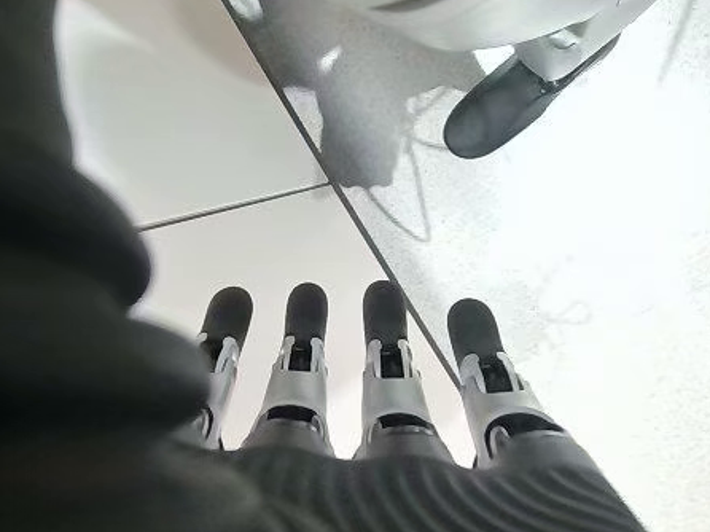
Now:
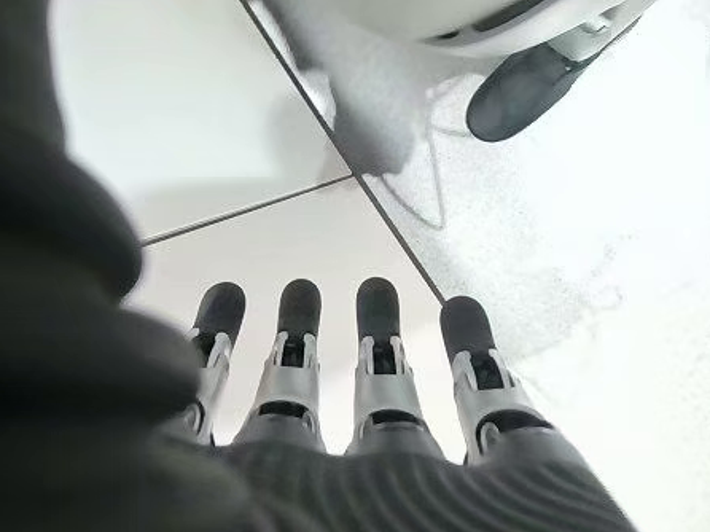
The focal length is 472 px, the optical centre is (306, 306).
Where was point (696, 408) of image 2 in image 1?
[656, 429]
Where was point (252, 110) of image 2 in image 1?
[231, 110]
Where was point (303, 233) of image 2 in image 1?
[277, 237]
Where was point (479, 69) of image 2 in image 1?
[459, 85]
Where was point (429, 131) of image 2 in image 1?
[408, 144]
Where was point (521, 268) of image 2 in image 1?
[492, 284]
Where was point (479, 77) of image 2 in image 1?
[459, 93]
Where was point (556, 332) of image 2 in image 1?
[524, 349]
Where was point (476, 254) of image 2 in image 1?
[450, 268]
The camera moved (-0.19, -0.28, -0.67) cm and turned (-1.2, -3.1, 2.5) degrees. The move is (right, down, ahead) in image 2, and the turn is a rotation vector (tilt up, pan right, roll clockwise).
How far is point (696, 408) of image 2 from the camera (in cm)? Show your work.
In image 1: (656, 429)
Lens distortion: small
With the camera's turn undone = (656, 429) rotated by (1.2, 3.1, -2.5) degrees = (700, 407)
Disparity in x = 700 − 696 = 4 px, too small to triangulate
Estimated depth ≈ 50.4 cm
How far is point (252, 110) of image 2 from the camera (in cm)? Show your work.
In image 1: (231, 110)
Lens distortion: small
With the camera's turn undone = (231, 110) rotated by (1.2, 3.1, -2.5) degrees = (248, 103)
Disparity in y = 103 − 110 = -7 px, too small to triangulate
Estimated depth ≈ 38.1 cm
